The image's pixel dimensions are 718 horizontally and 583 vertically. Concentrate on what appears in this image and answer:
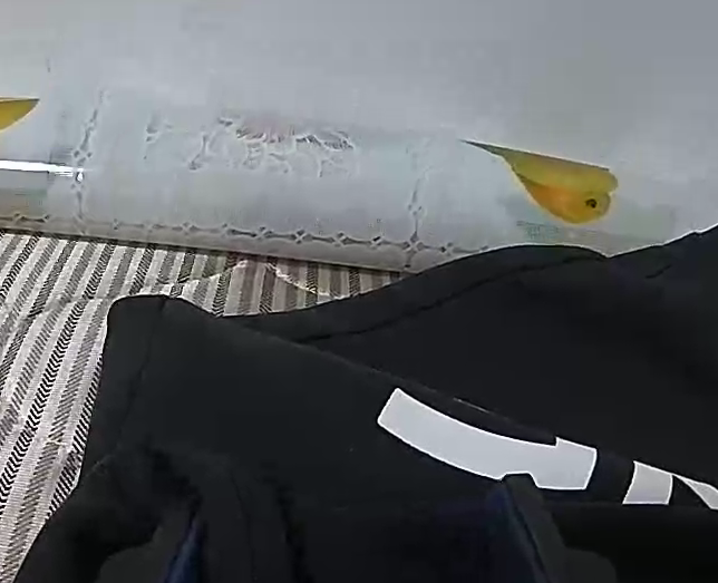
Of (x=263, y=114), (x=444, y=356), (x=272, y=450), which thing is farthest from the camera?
(x=263, y=114)

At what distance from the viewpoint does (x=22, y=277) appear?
0.234 m

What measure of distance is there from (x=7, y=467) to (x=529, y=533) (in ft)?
0.464

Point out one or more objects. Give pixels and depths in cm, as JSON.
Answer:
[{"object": "black sweatshirt", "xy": [704, 389], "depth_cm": 21.3}]

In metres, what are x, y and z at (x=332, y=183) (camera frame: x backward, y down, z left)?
(-0.256, -0.041, 0.010)

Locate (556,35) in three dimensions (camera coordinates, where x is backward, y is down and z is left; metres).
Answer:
(-0.282, -0.115, -0.088)

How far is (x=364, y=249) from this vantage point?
262 millimetres

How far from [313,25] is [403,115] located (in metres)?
0.057

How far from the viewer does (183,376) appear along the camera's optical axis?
0.165 meters

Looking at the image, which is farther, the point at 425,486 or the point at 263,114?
the point at 263,114

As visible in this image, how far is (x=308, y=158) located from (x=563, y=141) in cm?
12.8

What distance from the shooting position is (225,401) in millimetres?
164

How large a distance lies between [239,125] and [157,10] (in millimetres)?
68

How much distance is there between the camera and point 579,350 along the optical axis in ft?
0.702

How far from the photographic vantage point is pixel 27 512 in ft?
0.516

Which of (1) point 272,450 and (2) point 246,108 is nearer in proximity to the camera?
(1) point 272,450

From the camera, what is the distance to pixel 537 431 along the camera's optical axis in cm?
18.0

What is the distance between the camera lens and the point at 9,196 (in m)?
0.238
